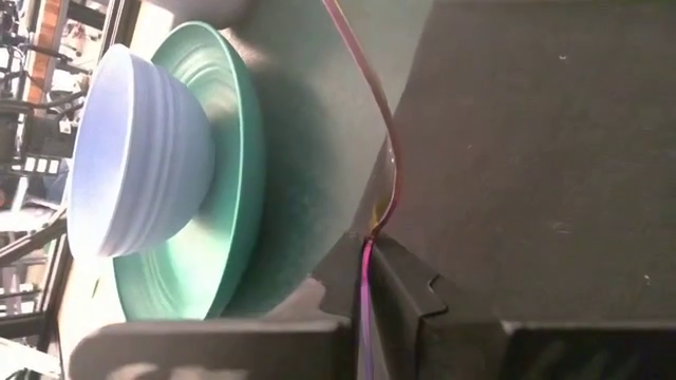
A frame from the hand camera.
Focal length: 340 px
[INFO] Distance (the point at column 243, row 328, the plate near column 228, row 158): 242 millimetres.
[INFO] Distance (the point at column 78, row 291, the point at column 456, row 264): 660 millimetres.
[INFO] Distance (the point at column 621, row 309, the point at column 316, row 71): 177 millimetres.
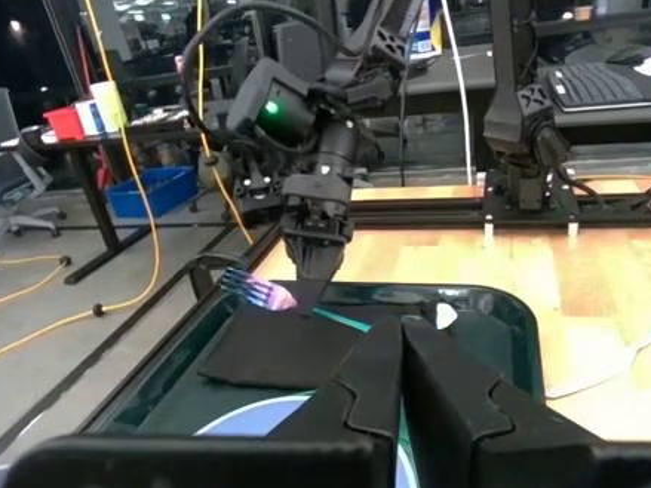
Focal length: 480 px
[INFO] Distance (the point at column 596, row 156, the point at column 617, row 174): 116 millimetres.
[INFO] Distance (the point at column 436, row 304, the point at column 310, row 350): 141 millimetres.
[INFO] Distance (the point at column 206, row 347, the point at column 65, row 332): 2101 millimetres.
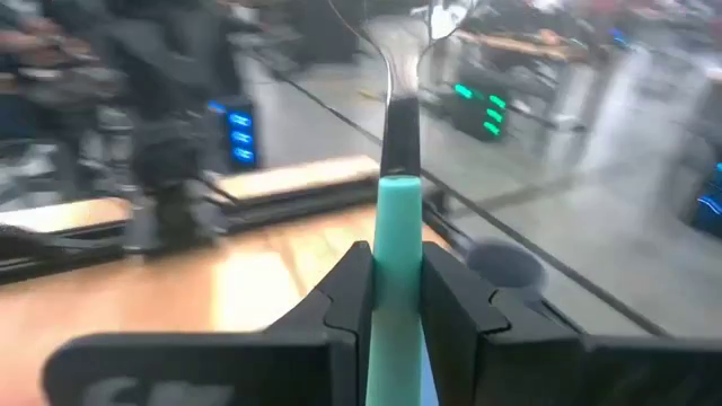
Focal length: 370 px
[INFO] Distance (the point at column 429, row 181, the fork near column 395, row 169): 2546 millimetres.
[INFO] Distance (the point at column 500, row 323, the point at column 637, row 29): 4403 millimetres.
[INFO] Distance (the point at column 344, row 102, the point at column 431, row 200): 3568 millimetres.
